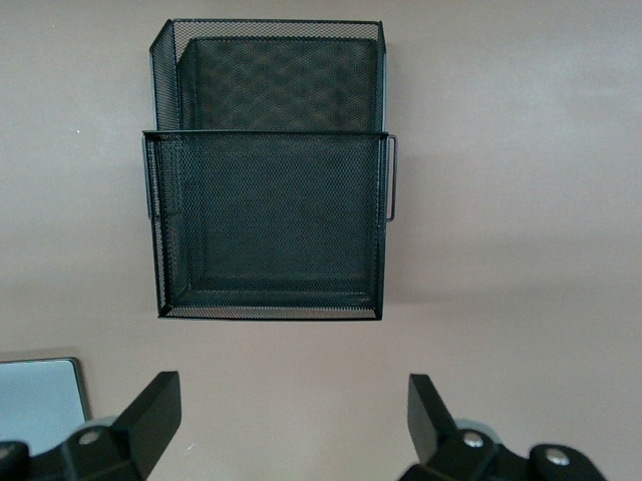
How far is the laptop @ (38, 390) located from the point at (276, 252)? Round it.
roughly 0.45 meters
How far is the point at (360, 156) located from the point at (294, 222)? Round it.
roughly 0.13 meters
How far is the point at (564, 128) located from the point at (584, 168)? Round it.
roughly 0.06 meters
